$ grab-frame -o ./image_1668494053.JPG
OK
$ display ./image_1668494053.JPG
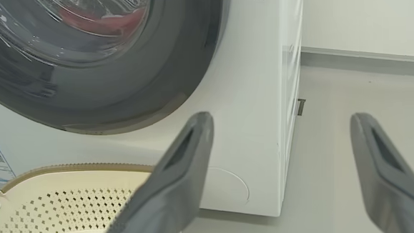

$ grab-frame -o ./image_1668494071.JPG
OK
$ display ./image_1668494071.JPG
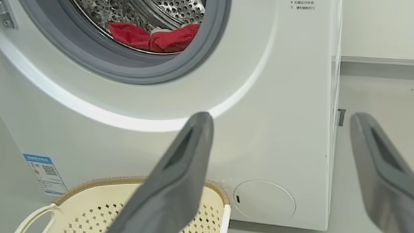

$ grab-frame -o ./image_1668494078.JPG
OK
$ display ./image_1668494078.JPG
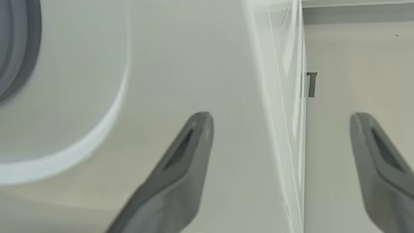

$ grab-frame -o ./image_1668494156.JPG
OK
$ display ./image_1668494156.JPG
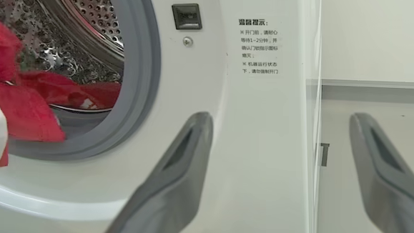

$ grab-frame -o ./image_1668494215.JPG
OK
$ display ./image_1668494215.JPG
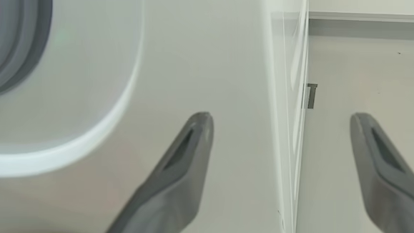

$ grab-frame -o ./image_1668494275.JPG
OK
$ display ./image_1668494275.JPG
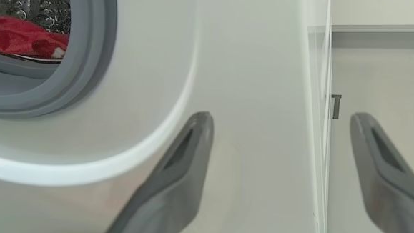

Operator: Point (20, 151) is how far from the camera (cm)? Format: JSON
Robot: {"answer_cm": 41.3}
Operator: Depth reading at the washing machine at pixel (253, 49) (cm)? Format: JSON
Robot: {"answer_cm": 23.0}
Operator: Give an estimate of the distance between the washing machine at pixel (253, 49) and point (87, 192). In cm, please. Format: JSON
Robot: {"answer_cm": 26.1}
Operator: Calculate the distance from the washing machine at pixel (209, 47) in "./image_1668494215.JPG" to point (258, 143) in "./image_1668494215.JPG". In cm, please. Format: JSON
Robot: {"answer_cm": 8.6}
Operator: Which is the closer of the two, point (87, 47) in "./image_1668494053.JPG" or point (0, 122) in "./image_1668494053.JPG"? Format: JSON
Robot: {"answer": "point (87, 47) in \"./image_1668494053.JPG\""}
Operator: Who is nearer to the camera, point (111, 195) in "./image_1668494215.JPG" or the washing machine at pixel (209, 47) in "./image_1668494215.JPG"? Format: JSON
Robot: {"answer": "washing machine at pixel (209, 47) in \"./image_1668494215.JPG\""}
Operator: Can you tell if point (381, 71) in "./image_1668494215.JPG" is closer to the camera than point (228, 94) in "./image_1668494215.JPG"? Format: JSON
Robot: {"answer": false}
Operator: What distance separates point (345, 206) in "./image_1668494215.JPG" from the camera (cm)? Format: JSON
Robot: {"answer_cm": 51.9}
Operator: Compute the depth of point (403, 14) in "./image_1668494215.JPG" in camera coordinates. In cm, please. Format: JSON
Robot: {"answer_cm": 74.4}
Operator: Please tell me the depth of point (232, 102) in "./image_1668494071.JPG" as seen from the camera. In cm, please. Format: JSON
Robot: {"answer_cm": 50.6}
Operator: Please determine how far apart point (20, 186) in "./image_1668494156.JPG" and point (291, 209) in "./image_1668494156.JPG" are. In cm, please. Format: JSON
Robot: {"answer_cm": 33.7}
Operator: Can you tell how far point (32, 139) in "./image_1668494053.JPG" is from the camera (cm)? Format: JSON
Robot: {"answer_cm": 65.9}
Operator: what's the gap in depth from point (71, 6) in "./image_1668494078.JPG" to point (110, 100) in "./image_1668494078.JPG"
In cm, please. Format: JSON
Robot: {"answer_cm": 4.9}
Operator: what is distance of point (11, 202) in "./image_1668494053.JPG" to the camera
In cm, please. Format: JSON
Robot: {"answer_cm": 59.7}
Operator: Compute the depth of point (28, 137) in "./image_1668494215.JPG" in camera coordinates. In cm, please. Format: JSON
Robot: {"answer_cm": 34.5}
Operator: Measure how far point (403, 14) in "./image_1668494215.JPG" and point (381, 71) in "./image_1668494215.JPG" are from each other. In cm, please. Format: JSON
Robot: {"answer_cm": 14.3}
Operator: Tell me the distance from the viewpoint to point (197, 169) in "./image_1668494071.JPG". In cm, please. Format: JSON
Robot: {"answer_cm": 9.7}
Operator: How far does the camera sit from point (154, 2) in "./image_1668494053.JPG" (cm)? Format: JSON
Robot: {"answer_cm": 42.6}
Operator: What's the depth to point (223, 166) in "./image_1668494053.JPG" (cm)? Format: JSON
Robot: {"answer_cm": 58.3}
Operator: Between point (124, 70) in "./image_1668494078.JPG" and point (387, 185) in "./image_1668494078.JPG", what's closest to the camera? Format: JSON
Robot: {"answer": "point (387, 185) in \"./image_1668494078.JPG\""}
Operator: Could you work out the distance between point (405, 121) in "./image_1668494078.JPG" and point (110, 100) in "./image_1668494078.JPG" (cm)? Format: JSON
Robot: {"answer_cm": 52.9}
